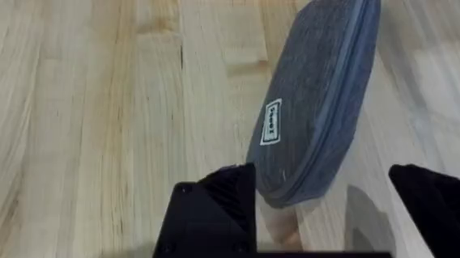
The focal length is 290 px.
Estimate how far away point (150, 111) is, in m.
0.281
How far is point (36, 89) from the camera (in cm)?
27.8
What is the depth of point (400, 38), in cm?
34.5
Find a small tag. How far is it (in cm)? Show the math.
Pixel: (270, 137)
Endpoints: (269, 144), (276, 100)
Span in the image = √((276 − 269)² + (144 − 100)²) = 45 px
Actual span ≈ 3.7 cm
Depth = focal length × actual span / span in the image = 290 × 3.7 / 45 = 23.8 cm
